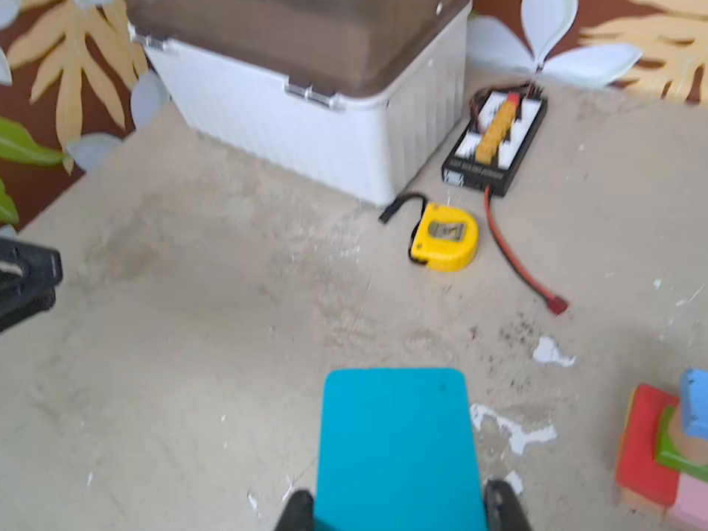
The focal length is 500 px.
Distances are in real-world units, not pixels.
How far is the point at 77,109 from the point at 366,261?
17.58 inches

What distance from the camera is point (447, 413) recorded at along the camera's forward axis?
0.10 meters

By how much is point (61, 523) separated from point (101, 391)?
0.09 meters

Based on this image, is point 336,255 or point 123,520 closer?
point 123,520

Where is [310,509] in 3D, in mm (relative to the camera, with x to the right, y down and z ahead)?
(-7, 40, 92)

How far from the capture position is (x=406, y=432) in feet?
0.32

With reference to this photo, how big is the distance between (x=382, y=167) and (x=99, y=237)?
1.053 feet

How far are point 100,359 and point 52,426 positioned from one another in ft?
0.19

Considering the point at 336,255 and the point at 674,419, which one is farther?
the point at 336,255

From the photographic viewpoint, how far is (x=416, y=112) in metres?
0.46

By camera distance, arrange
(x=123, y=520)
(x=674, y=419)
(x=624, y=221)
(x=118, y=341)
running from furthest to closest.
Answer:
(x=118, y=341)
(x=624, y=221)
(x=123, y=520)
(x=674, y=419)

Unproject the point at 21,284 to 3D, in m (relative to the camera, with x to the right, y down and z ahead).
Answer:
(-0.144, 0.007, 0.230)

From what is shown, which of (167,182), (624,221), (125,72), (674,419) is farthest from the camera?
(125,72)

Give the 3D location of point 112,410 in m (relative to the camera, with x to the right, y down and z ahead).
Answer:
(-0.196, 0.109, 0.434)

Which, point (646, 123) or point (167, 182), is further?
point (167, 182)

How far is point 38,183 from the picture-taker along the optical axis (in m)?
0.65

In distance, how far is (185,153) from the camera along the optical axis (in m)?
0.62

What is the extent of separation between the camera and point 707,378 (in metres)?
0.25

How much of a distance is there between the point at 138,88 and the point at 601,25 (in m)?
0.61

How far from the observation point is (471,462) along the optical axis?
93mm

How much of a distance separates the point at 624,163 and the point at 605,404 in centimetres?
24.3

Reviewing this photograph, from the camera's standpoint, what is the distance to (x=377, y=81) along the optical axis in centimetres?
38.6

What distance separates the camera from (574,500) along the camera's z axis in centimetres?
32.6
